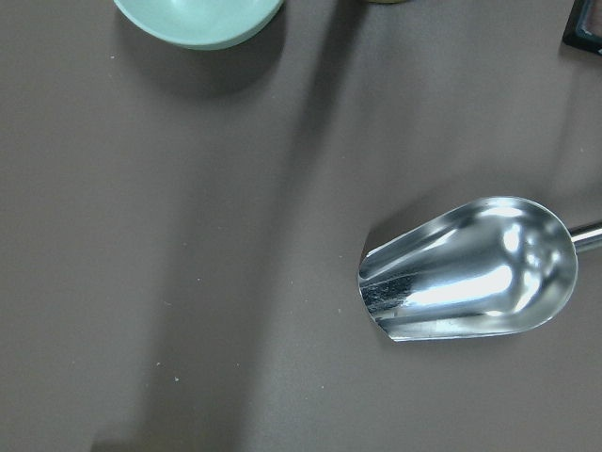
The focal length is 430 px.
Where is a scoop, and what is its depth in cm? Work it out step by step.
Position in the image: (487, 268)
Endpoints: (359, 276), (576, 260)
Span in pixels = sqrt((576 - 359)^2 + (276 - 260)^2) = 218 px
Physical span: about 15.0 cm
Distance = focal length * physical span / span in pixels = 430 * 15.0 / 218 = 29.6 cm
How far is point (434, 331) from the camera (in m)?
0.331
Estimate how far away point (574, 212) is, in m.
0.337
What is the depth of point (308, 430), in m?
0.350
